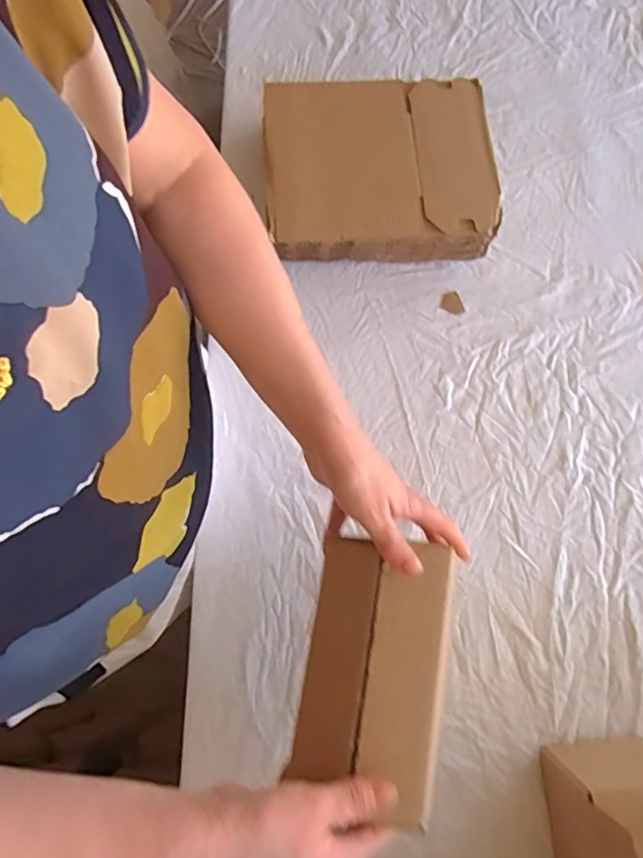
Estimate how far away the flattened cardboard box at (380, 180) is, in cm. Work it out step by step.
Opposite edges: (264, 171), (498, 171)
Actual size ≈ 31.0 cm
Apparent size = 498 - 264 = 234 px
Focal length ≈ 550 px
Depth = focal length · actual size / apparent size = 550 · 31.0 / 234 = 72.9 cm
